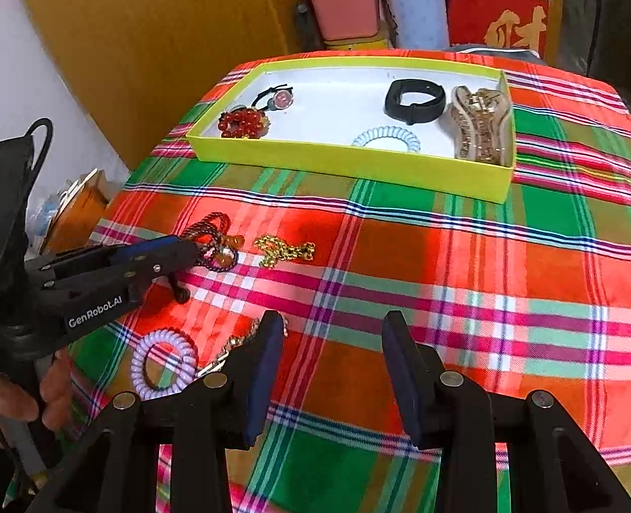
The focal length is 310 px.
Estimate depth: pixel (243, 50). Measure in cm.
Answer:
65.4 cm
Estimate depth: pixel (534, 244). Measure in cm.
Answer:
16.2 cm
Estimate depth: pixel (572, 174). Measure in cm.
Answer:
18.0 cm
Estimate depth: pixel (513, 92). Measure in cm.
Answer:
24.8 cm
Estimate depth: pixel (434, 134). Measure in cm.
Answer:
23.1 cm
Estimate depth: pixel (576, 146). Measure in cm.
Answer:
19.2 cm
